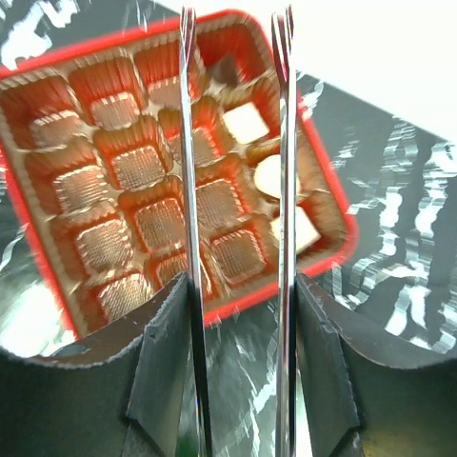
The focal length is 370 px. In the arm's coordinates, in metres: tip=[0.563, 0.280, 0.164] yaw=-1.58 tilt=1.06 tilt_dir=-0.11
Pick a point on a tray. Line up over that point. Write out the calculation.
Tray: pixel (84, 119)
Where the gripper would land: (217, 289)
Error right in the picture ≈ -0.089 m
Error up in the picture ≈ 0.110 m
Picture right, in the arm's axes = (cos(yaw), sin(yaw)) = (cos(-1.58), sin(-1.58)) = (-0.009, -1.000)
Picture up, in the arm's axes = (-sin(yaw), cos(yaw)) = (1.000, -0.009)
Move = error right · picture right + error up · picture up = -0.089 · (-0.009, -1.000) + 0.110 · (1.000, -0.009) = (0.111, 0.088) m
Goal = tip + move = (0.563, 0.280) + (0.111, 0.088) = (0.674, 0.368) m
Distance to move = √(0.111² + 0.088²) = 0.142 m
Lined up before moving (within 0.02 m)? 0.142 ≥ 0.02, so no
